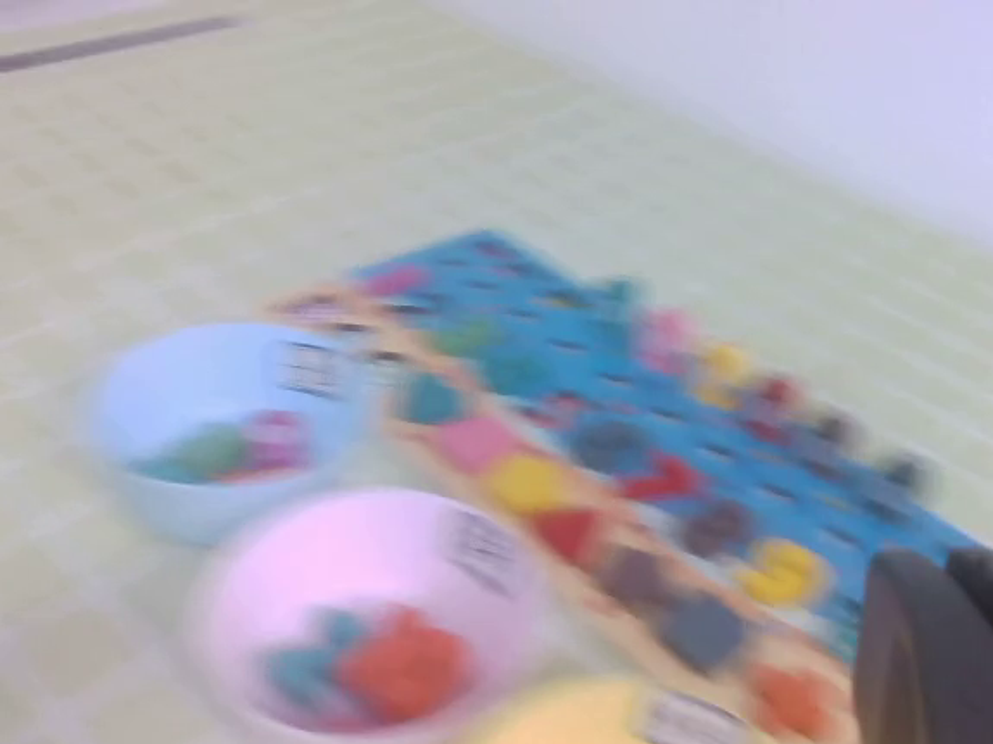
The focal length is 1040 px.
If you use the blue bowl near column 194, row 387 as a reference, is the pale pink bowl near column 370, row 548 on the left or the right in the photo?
right
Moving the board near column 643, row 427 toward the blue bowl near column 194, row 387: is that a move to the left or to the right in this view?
left
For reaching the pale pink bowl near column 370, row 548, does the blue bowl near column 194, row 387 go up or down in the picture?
down
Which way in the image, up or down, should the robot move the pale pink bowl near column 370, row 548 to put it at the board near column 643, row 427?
up
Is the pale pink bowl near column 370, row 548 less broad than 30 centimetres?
Yep.
